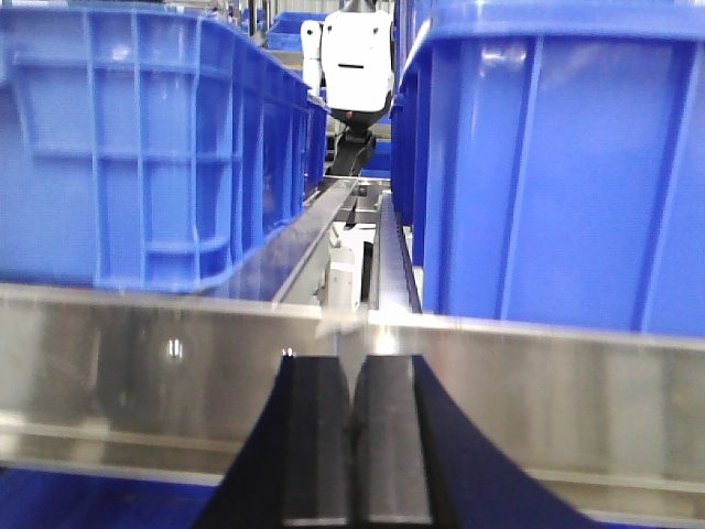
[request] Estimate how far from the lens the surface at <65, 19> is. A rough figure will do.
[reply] About 28 cm.
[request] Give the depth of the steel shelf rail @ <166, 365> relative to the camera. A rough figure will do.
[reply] About 26 cm.
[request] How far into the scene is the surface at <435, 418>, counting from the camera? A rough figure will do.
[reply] About 9 cm.
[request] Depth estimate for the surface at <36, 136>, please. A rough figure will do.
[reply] About 30 cm.
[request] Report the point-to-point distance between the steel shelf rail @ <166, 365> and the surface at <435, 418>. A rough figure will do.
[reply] About 20 cm.
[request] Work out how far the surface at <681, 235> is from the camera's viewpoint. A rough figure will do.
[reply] About 26 cm.
